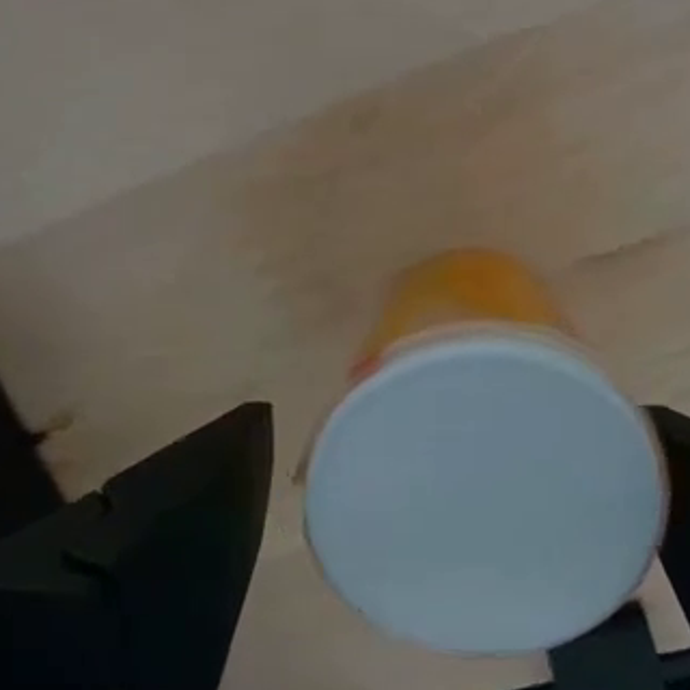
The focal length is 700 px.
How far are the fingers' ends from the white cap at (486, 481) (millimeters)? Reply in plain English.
The distance from the fingertips to the white cap at (486, 481) is 32 mm.
